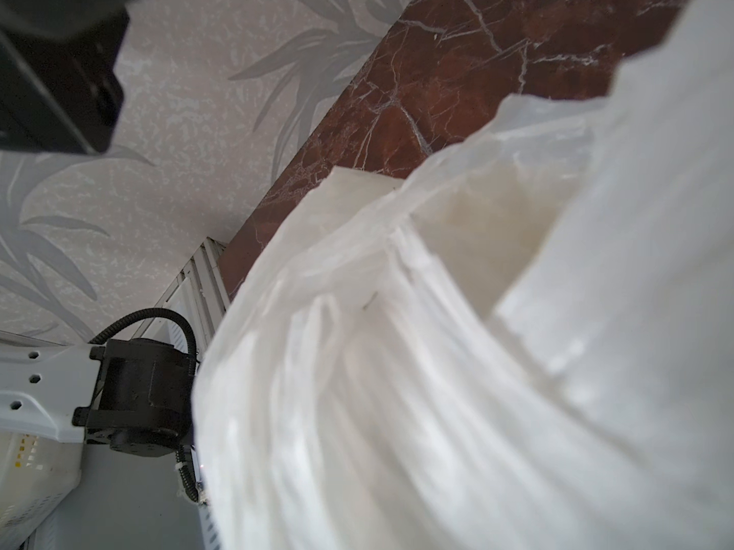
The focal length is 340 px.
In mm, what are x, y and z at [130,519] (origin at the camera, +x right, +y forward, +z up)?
(-302, 413, -292)

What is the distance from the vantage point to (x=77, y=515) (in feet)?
1.61

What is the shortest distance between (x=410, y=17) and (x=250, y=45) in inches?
8.70

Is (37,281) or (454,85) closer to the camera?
(454,85)

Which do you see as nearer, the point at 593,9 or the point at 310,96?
the point at 593,9

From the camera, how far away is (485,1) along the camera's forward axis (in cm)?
40.5

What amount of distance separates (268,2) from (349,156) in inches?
8.92

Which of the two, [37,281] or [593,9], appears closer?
[593,9]

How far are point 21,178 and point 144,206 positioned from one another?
13.9 centimetres

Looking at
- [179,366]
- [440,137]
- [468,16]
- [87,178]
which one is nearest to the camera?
[179,366]

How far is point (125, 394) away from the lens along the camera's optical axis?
270 mm

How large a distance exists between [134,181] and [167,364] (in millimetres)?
327

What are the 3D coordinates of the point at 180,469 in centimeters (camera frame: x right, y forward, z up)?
(-22.2, 39.0, -21.6)

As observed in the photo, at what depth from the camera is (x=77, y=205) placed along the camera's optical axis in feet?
1.54

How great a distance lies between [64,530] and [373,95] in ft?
2.49

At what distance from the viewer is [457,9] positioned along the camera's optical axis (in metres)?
0.43

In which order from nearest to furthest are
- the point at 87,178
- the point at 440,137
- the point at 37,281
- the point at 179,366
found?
the point at 179,366, the point at 440,137, the point at 87,178, the point at 37,281

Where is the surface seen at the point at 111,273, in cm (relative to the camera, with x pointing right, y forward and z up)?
(-42.1, 54.2, 0.1)

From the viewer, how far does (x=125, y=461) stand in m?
0.47

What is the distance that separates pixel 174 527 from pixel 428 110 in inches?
20.43

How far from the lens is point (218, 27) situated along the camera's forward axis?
0.45 metres

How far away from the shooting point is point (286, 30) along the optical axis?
1.608 feet

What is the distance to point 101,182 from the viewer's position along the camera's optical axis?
1.546 feet
